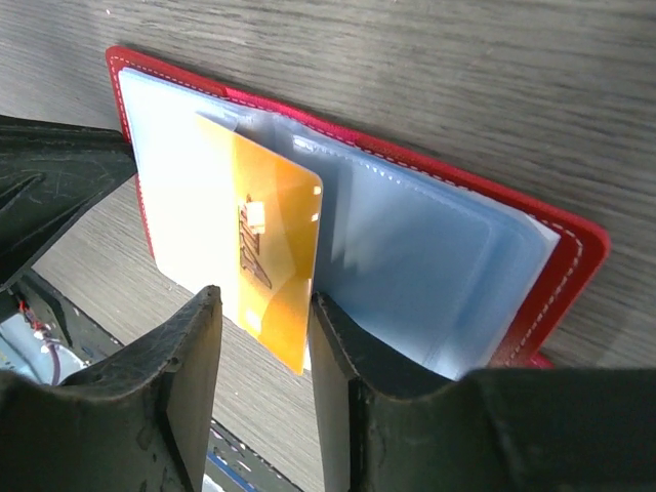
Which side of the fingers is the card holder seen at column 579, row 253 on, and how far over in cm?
Just about 6.7 cm right.

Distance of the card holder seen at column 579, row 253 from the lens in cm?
It's 9.2 cm away.

